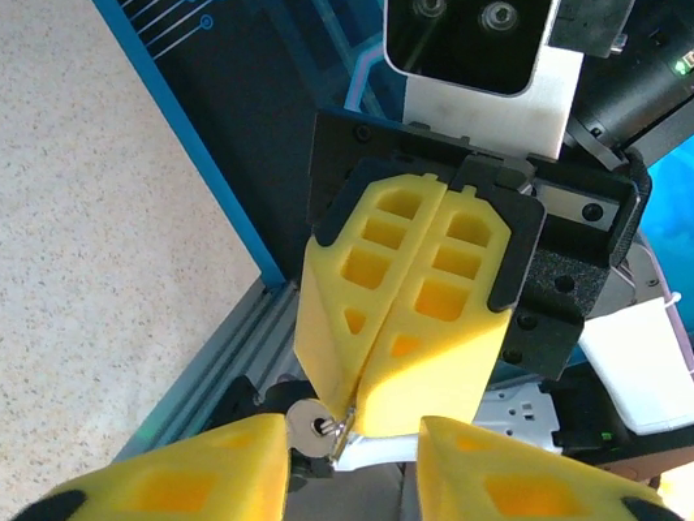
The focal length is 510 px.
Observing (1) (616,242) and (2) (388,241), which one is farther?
(1) (616,242)

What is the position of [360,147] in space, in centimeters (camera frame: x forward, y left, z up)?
(16.1, -0.4, 3.6)

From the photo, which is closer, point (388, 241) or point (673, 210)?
point (388, 241)

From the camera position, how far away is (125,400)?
0.45 metres

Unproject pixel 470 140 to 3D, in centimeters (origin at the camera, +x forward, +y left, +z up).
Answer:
(16.3, -4.0, 3.9)

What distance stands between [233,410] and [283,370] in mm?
128

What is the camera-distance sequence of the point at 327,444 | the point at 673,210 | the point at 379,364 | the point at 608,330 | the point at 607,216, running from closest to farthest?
1. the point at 379,364
2. the point at 607,216
3. the point at 608,330
4. the point at 327,444
5. the point at 673,210

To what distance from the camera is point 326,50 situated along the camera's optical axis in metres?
0.63

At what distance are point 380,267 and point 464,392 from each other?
34mm

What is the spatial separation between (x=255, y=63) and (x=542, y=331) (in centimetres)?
59.4

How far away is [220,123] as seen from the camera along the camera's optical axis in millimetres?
701

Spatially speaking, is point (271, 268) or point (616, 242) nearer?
point (616, 242)

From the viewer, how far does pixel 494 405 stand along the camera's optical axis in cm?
44.2

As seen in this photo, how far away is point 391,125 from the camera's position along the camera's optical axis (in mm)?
156

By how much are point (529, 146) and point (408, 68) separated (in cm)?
4.7

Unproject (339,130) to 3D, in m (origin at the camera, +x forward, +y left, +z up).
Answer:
(0.160, 0.002, 0.041)

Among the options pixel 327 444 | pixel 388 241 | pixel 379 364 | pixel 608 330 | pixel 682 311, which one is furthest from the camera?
pixel 682 311

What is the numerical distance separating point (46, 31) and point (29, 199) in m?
0.21

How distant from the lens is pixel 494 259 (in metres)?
0.12

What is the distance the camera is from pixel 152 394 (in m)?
0.48

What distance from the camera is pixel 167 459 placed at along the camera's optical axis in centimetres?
7.2

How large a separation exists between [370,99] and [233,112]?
0.19 m

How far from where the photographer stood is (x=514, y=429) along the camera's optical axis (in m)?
0.43
